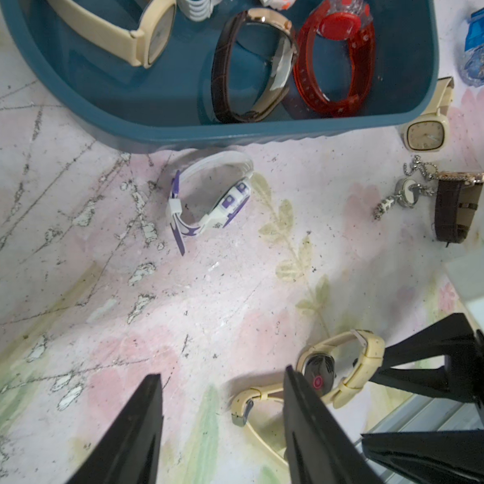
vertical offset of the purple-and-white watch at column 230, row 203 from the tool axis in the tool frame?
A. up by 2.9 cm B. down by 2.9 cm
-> A. up by 2.9 cm
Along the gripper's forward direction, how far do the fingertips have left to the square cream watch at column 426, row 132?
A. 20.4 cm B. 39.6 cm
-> A. 20.4 cm
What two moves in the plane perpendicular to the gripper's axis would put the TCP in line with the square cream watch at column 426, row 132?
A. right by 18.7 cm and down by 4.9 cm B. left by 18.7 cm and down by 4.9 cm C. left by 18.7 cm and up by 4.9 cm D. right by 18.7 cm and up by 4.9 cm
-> D. right by 18.7 cm and up by 4.9 cm
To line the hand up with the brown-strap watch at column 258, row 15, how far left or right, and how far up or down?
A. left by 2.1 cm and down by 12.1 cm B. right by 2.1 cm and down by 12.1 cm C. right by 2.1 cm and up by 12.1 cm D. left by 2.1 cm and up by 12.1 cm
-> C. right by 2.1 cm and up by 12.1 cm
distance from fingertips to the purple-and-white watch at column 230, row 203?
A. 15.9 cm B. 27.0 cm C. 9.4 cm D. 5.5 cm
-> C. 9.4 cm
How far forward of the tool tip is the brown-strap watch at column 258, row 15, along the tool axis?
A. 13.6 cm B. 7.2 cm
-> A. 13.6 cm
